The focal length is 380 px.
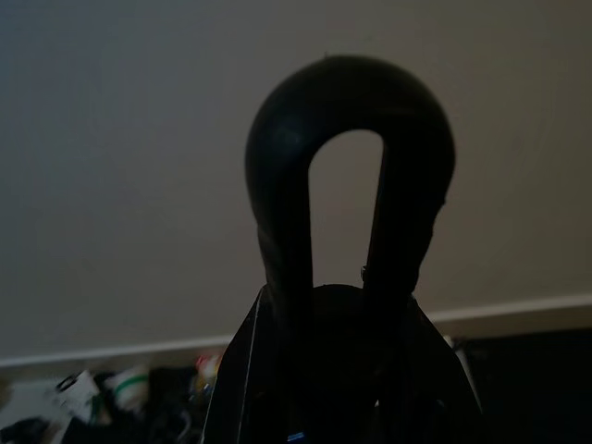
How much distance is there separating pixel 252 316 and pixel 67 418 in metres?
1.077

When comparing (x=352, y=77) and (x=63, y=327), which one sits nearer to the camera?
(x=352, y=77)

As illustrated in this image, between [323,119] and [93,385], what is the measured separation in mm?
1096

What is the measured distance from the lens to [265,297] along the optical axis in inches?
3.23

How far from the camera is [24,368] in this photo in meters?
0.964

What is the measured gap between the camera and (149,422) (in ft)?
2.751

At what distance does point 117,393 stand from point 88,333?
0.509ft

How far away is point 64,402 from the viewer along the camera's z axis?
35.63 inches

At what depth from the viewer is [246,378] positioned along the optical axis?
0.066 m

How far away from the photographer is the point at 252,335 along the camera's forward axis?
7.4 centimetres

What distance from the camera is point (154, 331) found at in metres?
0.859

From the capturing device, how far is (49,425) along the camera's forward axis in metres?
0.896

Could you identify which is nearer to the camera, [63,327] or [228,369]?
[228,369]

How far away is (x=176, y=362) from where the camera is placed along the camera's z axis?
0.901m

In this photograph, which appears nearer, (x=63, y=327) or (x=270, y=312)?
(x=270, y=312)

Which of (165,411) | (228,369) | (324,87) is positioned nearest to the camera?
(324,87)

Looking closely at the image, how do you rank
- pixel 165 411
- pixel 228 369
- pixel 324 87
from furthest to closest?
1. pixel 165 411
2. pixel 228 369
3. pixel 324 87

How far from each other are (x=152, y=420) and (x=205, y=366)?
0.162 metres

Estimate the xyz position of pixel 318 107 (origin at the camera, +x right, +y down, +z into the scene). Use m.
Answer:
(0.003, -0.015, 0.048)

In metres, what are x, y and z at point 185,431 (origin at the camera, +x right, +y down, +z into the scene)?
(-0.226, 0.437, 0.777)

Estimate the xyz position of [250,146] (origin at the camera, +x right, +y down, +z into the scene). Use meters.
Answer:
(-0.006, -0.010, 0.052)

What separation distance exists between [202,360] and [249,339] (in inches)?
34.39

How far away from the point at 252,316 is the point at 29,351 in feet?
3.704
